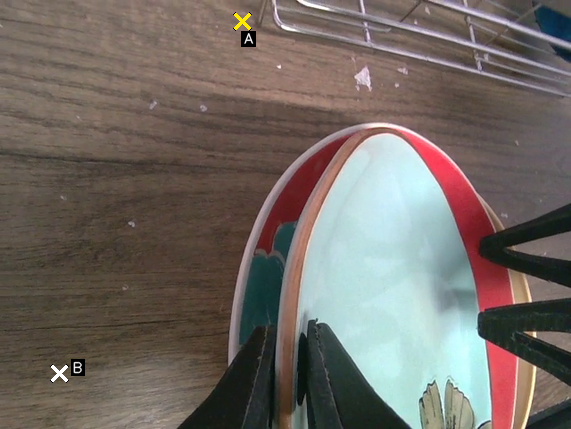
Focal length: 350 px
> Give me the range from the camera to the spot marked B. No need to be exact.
14 cm
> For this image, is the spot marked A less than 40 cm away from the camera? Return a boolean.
true
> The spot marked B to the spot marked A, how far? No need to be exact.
21 cm
